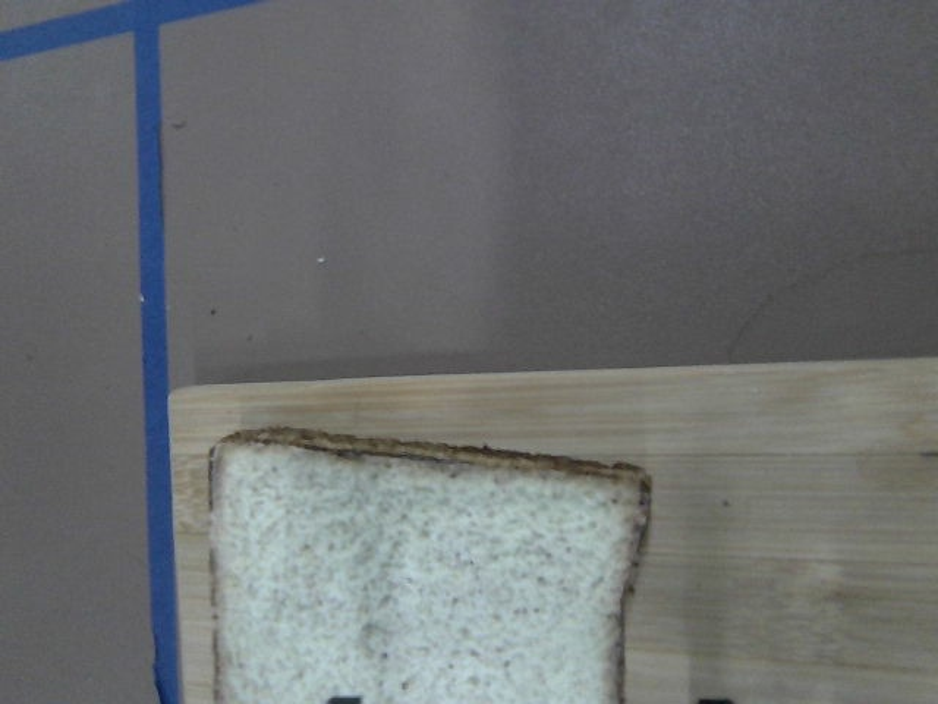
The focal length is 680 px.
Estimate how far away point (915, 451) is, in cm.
13.8
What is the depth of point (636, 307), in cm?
17.2
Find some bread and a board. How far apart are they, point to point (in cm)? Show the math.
Bread: pixel (389, 571), depth ≈ 15.8 cm
Board: pixel (789, 571), depth ≈ 14.6 cm
Gap across the image ≈ 8.8 cm
Depth gap = 15.8 - 14.6 = 1.2 cm
Distance = sqrt(gap across the image^2 + depth gap^2) = sqrt(8.8^2 + 1.2^2) = 8.9 cm
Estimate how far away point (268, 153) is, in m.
0.20
